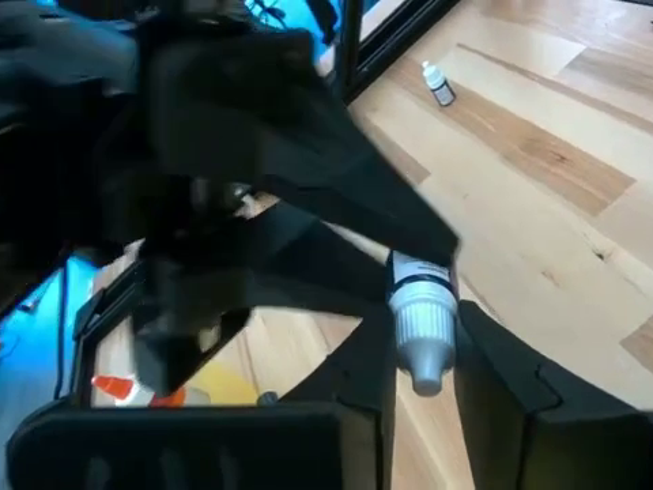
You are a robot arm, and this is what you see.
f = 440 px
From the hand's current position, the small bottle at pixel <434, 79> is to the right.
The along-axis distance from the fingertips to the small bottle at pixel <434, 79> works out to 15.1 inches.
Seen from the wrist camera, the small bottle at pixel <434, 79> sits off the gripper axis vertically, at 2.6 inches up.
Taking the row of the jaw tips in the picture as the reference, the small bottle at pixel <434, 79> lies above it.
